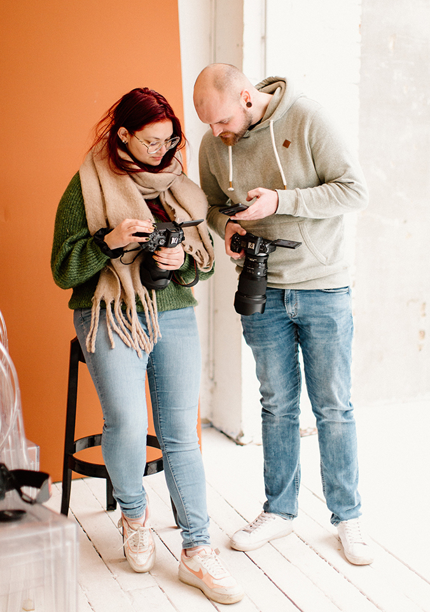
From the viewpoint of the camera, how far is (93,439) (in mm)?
2116

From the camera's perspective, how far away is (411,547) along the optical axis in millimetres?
1969

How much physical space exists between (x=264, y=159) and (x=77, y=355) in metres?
0.88

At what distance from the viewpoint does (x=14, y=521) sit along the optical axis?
1102 mm

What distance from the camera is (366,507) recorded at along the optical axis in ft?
7.35

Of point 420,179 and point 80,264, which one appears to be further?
point 420,179

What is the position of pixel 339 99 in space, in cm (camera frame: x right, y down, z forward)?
(58, -96, 280)

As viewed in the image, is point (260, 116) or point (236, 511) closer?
point (260, 116)

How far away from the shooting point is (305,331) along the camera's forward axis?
1.85m

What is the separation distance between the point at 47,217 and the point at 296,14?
143 cm

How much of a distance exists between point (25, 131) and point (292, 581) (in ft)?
5.82

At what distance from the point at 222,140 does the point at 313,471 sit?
4.79 feet

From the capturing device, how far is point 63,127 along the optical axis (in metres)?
2.26

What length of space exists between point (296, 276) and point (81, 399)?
3.62 ft

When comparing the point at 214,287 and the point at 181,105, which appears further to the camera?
the point at 214,287

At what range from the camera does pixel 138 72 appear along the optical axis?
92.0 inches

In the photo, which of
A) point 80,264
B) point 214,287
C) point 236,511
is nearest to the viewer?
point 80,264

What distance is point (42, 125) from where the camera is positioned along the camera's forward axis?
7.32 ft

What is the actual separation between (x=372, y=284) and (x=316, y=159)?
1768 millimetres

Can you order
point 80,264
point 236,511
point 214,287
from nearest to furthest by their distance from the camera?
1. point 80,264
2. point 236,511
3. point 214,287

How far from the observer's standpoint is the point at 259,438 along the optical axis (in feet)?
9.46

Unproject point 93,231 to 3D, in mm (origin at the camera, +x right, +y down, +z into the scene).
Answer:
(-333, -204, 1647)

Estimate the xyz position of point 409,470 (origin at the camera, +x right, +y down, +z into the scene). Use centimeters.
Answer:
(84, 70, 260)
